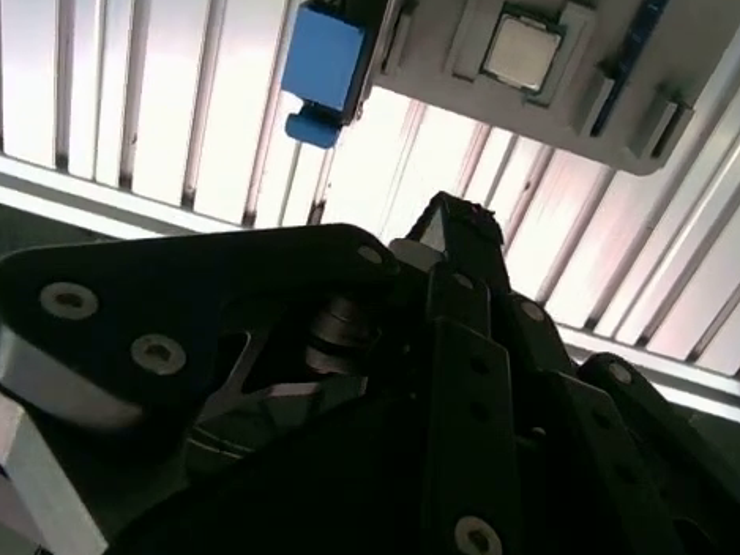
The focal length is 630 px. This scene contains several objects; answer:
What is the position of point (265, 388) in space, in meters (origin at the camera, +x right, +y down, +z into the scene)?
(-0.017, 0.018, 0.105)

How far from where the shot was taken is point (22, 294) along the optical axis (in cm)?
7.5

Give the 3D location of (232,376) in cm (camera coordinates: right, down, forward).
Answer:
(-2.1, 1.5, 9.8)

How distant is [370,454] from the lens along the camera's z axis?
7.9 cm

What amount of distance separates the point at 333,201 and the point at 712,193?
23.2cm

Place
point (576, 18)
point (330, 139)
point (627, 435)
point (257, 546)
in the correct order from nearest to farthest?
point (257, 546)
point (627, 435)
point (330, 139)
point (576, 18)

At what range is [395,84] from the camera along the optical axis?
34.3cm

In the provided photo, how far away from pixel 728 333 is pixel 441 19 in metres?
0.288

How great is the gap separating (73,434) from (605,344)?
40.9 cm

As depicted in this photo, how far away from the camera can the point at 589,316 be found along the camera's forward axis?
1.383ft

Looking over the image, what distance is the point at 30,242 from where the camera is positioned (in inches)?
57.64

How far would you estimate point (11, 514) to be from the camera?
0.084 m

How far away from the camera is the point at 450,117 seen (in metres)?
0.359

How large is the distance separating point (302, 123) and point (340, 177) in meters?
0.187

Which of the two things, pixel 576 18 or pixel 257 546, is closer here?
pixel 257 546

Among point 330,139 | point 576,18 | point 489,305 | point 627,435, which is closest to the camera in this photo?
point 627,435

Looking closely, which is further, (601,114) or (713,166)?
(713,166)

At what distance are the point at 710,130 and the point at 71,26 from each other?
367mm

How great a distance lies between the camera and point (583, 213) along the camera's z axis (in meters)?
0.381

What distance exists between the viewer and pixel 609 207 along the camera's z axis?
0.377 metres

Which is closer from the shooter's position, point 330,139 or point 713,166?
point 330,139

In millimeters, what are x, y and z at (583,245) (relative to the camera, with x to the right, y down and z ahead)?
(136, -21, 392)

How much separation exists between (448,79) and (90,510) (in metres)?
0.309
